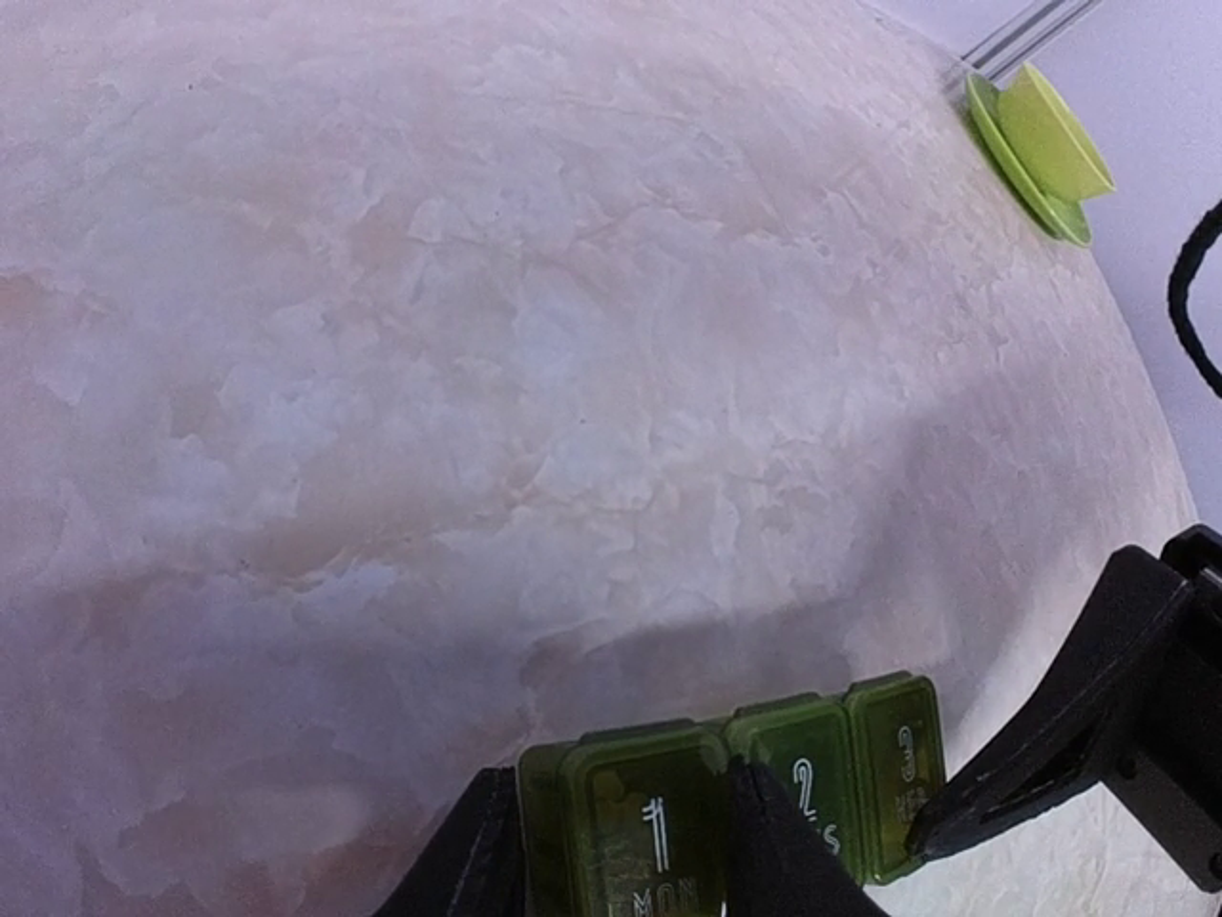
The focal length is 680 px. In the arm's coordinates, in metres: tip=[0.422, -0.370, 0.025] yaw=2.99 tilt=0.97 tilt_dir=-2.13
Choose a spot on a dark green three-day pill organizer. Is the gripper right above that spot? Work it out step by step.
Dark green three-day pill organizer: pixel (625, 830)
Where the gripper would land: (621, 793)
Gap right in the picture ≈ -0.004 m
Gap up in the picture ≈ -0.005 m
Picture right, in the arm's axes = (cos(yaw), sin(yaw)) = (cos(2.99), sin(2.99)) = (-0.989, 0.151)
Picture up, in the arm's axes = (-sin(yaw), cos(yaw)) = (-0.151, -0.989)
Move = gap right × picture right + gap up × picture up = -0.004 × (-0.989, 0.151) + (-0.005) × (-0.151, -0.989) = (0.005, 0.004) m
Goal = tip + move = (0.422, -0.370) + (0.005, 0.004) = (0.427, -0.366) m
Distance to move = √(0.005² + 0.004²) = 0.006 m
Lined up (within 0.02 m)? 0.006 < 0.02, so yes
